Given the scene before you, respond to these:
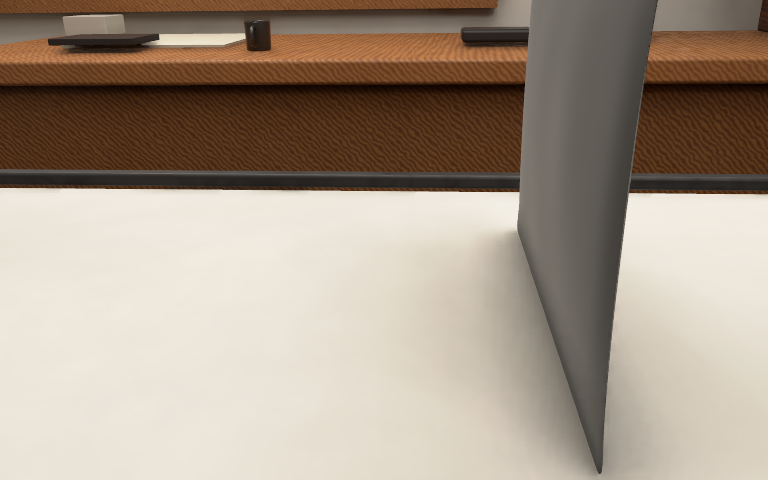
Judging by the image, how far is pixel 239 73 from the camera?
5.259 ft

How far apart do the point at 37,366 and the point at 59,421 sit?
0.06 metres

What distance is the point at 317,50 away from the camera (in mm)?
1797

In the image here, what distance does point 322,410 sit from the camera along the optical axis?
1.121 ft

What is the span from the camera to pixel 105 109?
1.72m

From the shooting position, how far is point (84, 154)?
1768 millimetres

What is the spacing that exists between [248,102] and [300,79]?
17.2cm

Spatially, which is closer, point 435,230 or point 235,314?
point 235,314

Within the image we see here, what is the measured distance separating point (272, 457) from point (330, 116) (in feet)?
4.72

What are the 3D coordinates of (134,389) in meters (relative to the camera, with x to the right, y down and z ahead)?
(-0.135, 0.081, 0.362)

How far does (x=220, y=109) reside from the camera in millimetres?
1699

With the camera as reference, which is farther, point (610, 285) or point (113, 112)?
point (113, 112)

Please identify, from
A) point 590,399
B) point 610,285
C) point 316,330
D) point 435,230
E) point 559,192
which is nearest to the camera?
point 610,285

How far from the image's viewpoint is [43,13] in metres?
2.61

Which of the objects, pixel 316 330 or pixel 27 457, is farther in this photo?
pixel 316 330

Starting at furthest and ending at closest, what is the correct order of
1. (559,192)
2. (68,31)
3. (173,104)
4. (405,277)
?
(68,31) → (173,104) → (405,277) → (559,192)

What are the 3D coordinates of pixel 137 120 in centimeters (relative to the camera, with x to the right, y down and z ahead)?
(-63.6, -30.9, 172.5)

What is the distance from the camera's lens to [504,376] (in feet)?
1.21

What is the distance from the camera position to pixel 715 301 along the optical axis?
45.2 cm

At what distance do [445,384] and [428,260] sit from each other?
0.17 m

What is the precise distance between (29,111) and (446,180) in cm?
145.6

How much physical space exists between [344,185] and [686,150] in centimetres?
123.8

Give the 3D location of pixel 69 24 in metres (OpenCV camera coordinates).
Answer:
(-1.014, -0.695, 2.153)
